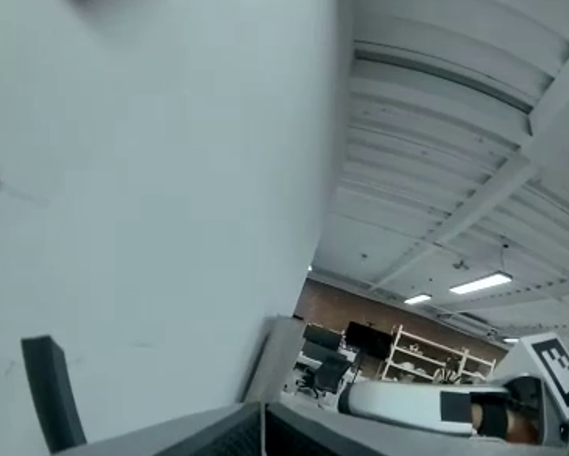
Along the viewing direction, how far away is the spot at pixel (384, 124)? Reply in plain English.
Close to 169.2cm.

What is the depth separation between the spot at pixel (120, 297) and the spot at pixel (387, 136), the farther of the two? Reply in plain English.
The spot at pixel (387, 136) is 155.2cm farther back.

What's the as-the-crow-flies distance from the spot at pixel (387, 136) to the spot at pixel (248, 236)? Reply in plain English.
166.7cm or so.

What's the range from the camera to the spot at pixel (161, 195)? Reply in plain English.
The camera is 27.9cm from the spot at pixel (161, 195).

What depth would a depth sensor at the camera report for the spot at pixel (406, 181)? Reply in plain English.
Estimated at 214.9cm.

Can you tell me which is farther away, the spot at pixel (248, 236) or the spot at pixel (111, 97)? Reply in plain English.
The spot at pixel (248, 236) is the farther one.

